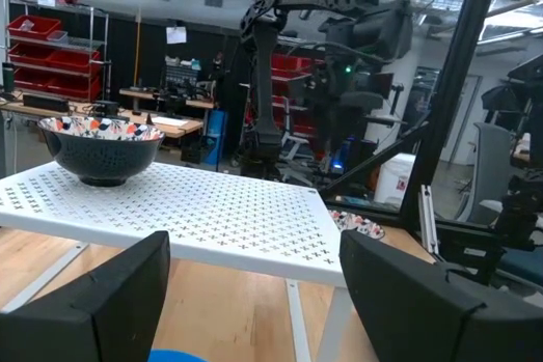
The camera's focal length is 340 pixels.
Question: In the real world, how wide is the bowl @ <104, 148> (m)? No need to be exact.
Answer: It measures about 0.10 metres.

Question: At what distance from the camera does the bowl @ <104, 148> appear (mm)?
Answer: 291 millimetres.

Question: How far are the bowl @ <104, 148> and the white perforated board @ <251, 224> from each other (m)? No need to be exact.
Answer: I get 0.14 metres.

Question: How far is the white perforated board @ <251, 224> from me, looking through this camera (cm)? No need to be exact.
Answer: It's roughly 29 centimetres from the lens.

